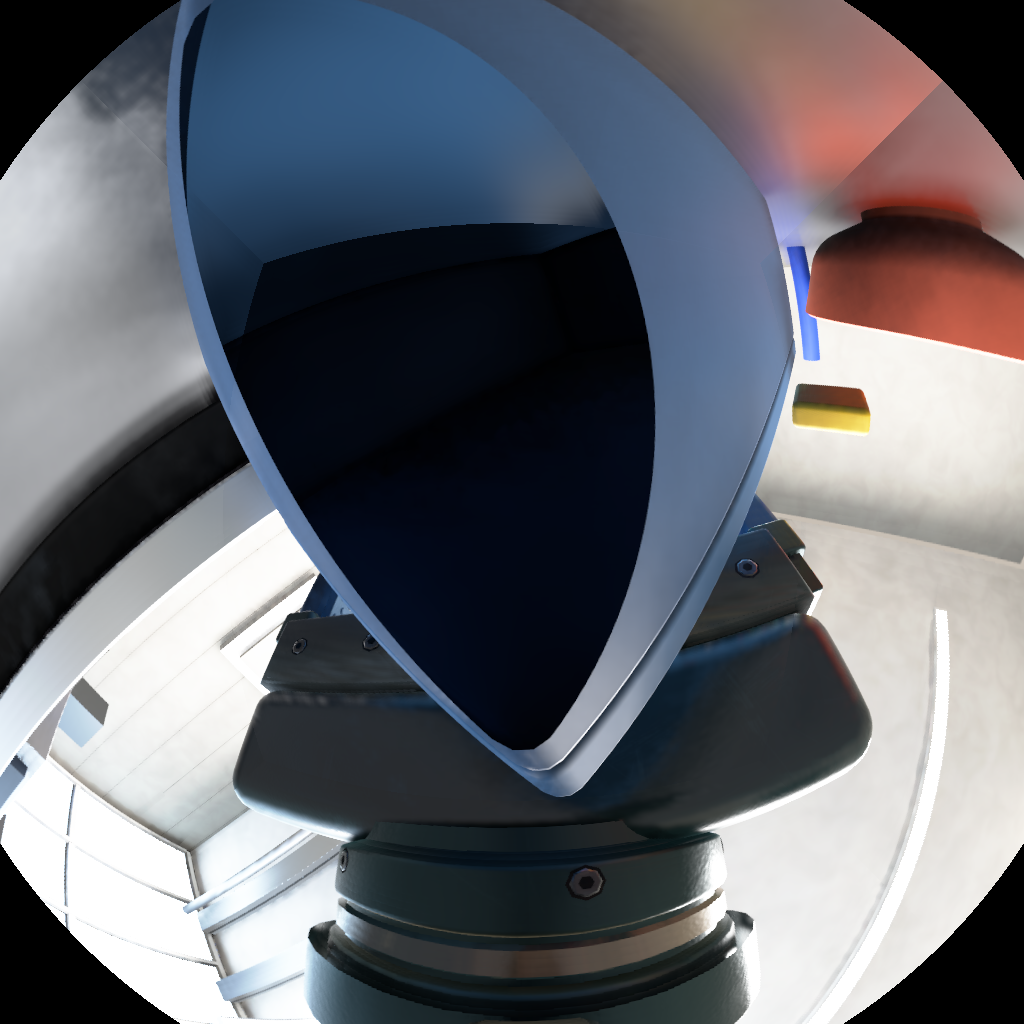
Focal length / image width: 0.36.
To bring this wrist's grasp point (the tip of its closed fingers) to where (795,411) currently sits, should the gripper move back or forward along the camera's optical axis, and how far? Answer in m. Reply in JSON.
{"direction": "back", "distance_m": 0.075}

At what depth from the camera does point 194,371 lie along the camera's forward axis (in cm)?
7.1

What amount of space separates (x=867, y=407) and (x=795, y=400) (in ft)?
0.072

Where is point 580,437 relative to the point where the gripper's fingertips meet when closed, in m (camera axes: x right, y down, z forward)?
(0.009, 0.004, -0.091)

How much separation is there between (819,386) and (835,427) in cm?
2.0

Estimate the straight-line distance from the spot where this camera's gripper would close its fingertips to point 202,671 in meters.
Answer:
3.875

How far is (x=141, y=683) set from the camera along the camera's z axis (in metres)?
1.843

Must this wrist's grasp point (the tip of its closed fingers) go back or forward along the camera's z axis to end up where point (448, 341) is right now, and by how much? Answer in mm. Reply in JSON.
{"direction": "back", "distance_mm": 35}

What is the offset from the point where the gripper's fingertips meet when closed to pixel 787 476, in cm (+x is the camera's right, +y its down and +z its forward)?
(358.8, -44.6, 369.3)

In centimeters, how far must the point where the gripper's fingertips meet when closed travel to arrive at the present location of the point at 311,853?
403.2

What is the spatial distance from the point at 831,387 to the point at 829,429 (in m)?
0.019

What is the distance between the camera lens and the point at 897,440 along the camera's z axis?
8.050ft

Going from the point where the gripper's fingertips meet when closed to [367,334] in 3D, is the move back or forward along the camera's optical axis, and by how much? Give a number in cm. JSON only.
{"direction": "back", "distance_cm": 5.4}

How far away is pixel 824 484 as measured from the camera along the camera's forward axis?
347.4 centimetres

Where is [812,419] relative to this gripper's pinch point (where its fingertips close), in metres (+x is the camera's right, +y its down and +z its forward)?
(0.078, -0.008, -0.078)

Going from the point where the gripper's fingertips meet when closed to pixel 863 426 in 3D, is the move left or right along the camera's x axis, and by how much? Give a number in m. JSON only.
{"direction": "right", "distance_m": 0.089}

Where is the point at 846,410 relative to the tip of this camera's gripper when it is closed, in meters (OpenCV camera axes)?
(0.084, -0.010, -0.087)

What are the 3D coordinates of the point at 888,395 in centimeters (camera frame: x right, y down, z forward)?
(409.1, -126.6, 233.4)

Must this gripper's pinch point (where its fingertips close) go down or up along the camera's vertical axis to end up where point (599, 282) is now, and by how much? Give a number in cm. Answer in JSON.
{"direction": "up", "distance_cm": 7.9}

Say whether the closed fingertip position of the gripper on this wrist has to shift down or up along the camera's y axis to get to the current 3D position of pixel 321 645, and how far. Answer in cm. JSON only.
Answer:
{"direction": "down", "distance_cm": 4.5}
